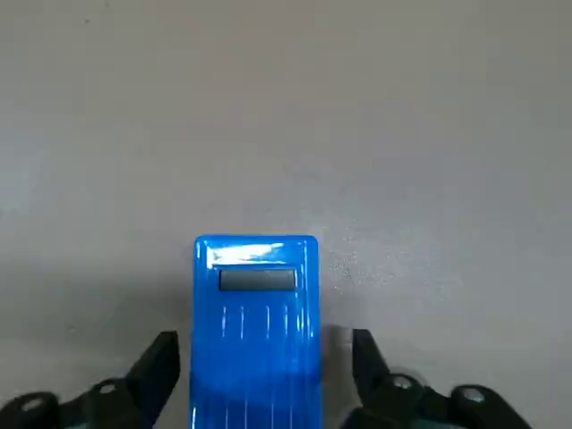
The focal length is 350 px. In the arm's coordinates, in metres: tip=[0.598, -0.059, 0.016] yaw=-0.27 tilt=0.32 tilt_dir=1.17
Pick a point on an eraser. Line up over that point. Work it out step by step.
Eraser: pixel (256, 296)
Spot straight below the gripper: (268, 337)
Offset right in the image ≈ -0.004 m
Offset up in the image ≈ 0.019 m
Image right, in the arm's axes = (cos(yaw), sin(yaw)) = (cos(-0.27), sin(-0.27)) = (0.964, -0.267)
Image up, in the arm's axes = (-sin(yaw), cos(yaw)) = (0.267, 0.964)
Move = offset right × image right + offset up × image up = -0.004 × (0.964, -0.267) + 0.019 × (0.267, 0.964) = (0.001, 0.019) m
Goal = tip + move = (0.598, -0.059) + (0.001, 0.019) = (0.599, -0.040) m
Distance to move = √(0.001² + 0.019²) = 0.019 m
Already lined up (within 0.02 m)? 0.019 < 0.02, so yes
